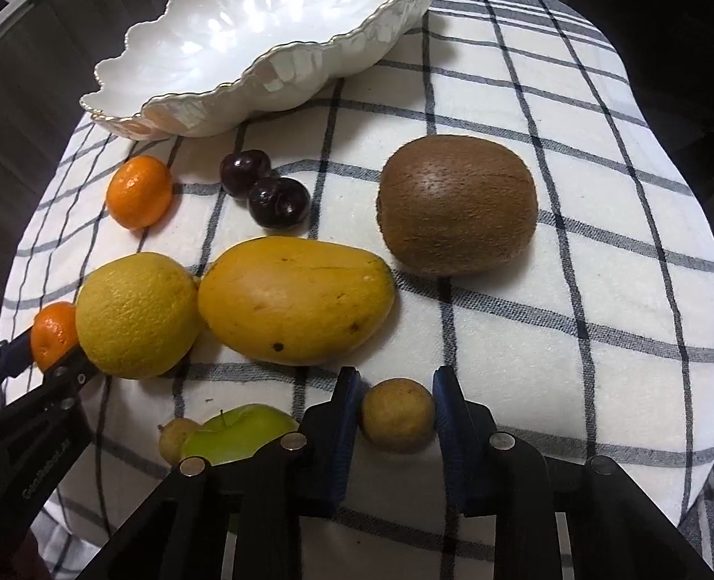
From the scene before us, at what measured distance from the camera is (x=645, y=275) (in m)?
0.123

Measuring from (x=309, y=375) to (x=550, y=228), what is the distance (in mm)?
128

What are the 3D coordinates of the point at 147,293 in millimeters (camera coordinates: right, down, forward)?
(-81, 2, 114)

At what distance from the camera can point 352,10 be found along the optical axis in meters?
0.229

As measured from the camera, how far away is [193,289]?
13.2 cm

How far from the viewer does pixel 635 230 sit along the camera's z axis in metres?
0.132

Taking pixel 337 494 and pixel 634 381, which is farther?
pixel 634 381

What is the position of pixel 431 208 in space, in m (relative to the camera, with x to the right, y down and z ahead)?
(0.024, -0.027, 0.108)

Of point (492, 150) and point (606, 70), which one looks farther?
point (606, 70)

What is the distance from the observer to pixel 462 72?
0.189 m

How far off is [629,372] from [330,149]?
190mm

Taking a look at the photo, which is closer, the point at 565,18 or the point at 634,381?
the point at 634,381

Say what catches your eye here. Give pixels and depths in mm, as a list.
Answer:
- small round brown fruit (398, 416): 101 mm
- kiwi (457, 205): 106 mm
- mango (297, 300): 113 mm

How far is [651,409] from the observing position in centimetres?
10.3

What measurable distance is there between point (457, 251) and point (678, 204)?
160 mm

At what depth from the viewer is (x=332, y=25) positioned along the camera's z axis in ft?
0.747

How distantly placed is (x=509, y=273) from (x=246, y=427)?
4.72 inches

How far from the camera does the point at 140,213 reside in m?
0.168
